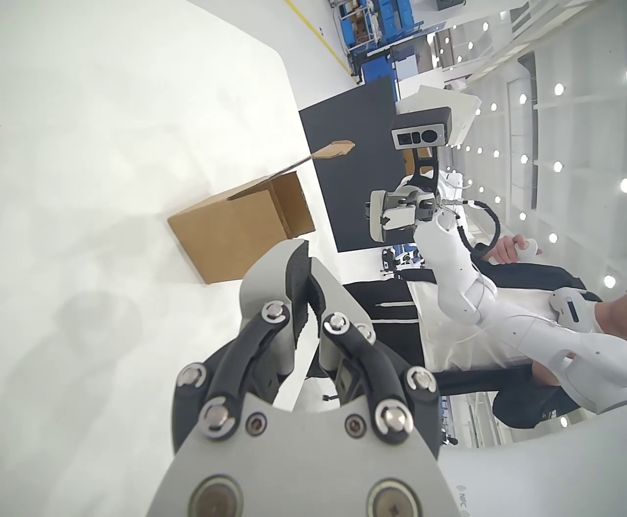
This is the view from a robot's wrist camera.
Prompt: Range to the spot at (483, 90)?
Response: 221.5 inches

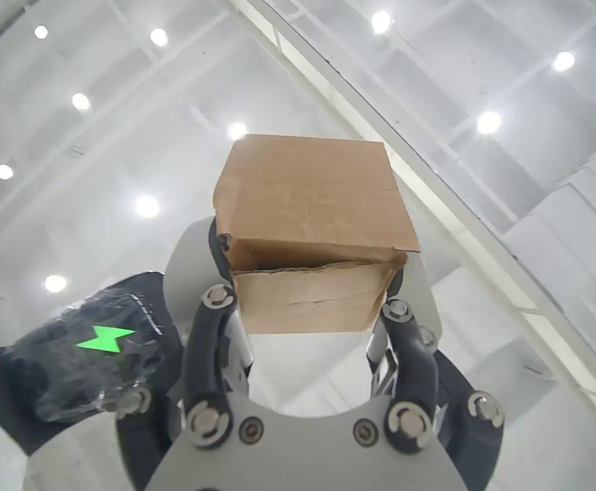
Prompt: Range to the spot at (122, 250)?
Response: 255.4 inches

